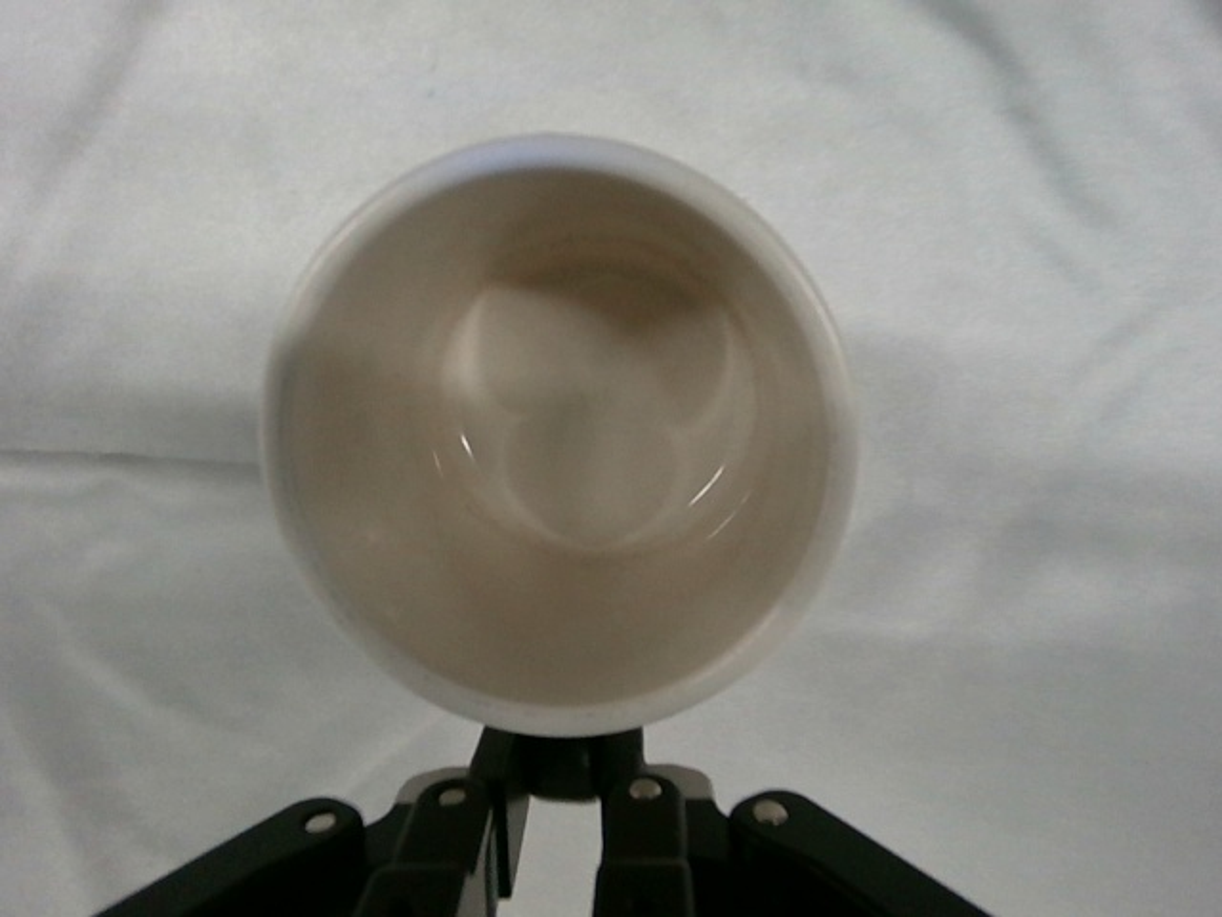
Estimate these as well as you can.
Along the camera's viewing axis, the cup is 192 mm out.
The cup has a width of 100 mm.
